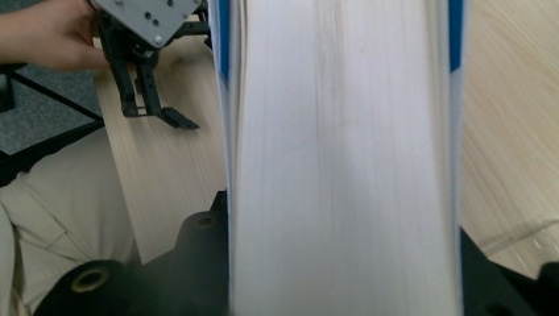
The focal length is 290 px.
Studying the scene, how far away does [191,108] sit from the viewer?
13.28 inches

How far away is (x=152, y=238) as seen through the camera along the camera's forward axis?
0.29 meters

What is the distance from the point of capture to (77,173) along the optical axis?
0.38 m

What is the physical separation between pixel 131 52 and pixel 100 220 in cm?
22.9

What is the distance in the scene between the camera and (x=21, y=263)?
0.33 m

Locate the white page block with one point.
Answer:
[343, 158]

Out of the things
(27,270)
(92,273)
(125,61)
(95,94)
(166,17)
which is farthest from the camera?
(95,94)

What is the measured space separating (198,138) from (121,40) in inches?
4.73

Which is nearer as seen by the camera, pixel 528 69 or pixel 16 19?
pixel 16 19

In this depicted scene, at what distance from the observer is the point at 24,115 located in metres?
1.11

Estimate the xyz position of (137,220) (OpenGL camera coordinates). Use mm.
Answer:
(-148, -66, -299)

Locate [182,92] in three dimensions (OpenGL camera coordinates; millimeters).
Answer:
(-116, 78, -344)

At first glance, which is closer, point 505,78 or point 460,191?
point 460,191

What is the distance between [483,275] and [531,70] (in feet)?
1.31

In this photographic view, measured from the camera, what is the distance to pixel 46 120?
1.11 metres

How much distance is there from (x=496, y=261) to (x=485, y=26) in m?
0.28

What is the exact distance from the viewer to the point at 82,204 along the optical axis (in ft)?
1.20

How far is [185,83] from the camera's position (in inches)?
13.69
